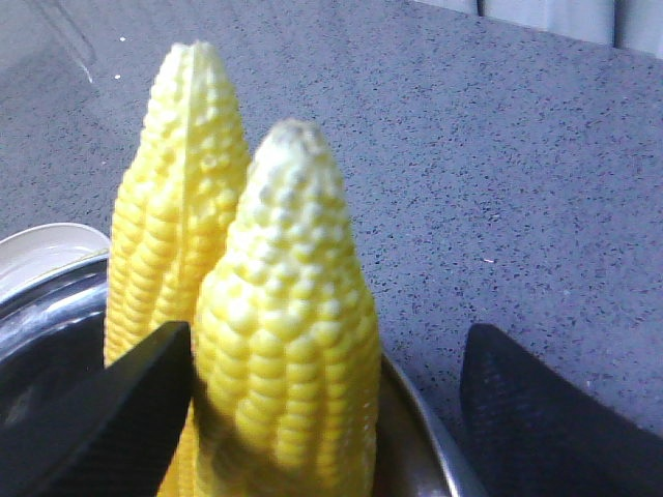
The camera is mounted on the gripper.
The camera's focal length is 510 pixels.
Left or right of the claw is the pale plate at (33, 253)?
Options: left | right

left

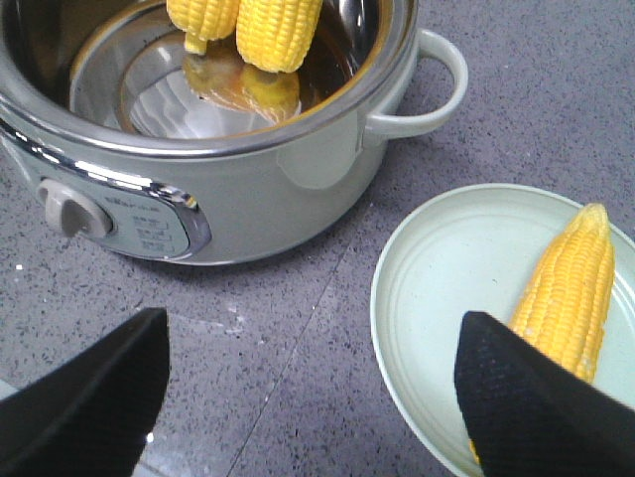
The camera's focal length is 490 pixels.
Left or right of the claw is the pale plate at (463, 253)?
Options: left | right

right

